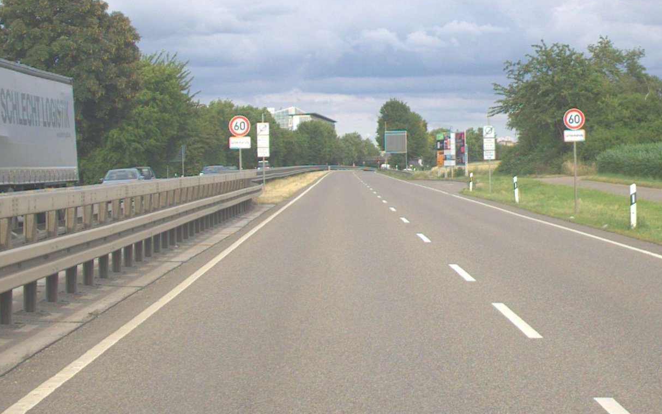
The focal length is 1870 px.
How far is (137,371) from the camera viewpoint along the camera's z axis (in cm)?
1318

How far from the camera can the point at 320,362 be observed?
45.1 feet

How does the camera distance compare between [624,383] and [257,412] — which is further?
[624,383]

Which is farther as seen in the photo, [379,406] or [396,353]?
[396,353]

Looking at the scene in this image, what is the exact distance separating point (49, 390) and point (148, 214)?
13.0m

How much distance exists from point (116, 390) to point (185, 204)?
18.1 metres

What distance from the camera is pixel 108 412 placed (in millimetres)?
11073

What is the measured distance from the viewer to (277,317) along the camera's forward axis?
17.6 meters

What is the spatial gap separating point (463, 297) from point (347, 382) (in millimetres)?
7794

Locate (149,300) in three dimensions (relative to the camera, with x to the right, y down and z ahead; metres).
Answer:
(-1.91, 0.98, 19.75)

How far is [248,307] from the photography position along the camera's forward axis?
1894 centimetres

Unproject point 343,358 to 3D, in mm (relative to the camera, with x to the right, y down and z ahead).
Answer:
(98, 1139, 14154)

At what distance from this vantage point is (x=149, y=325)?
16.7m

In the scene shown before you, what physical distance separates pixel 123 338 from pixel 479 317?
3.85 m

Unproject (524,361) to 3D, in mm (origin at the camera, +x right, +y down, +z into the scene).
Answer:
(1453, 1149, 13991)

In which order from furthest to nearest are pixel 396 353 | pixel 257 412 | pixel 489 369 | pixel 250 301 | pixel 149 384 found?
pixel 250 301, pixel 396 353, pixel 489 369, pixel 149 384, pixel 257 412

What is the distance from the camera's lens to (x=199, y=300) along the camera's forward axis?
19.7 metres

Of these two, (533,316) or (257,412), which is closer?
(257,412)

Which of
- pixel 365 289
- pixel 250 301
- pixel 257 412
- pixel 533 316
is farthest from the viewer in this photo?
pixel 365 289

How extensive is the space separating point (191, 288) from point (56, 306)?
123 inches

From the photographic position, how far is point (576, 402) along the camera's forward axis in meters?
11.6

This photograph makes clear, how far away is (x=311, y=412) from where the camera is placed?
11108 millimetres

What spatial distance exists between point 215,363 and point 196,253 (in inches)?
606
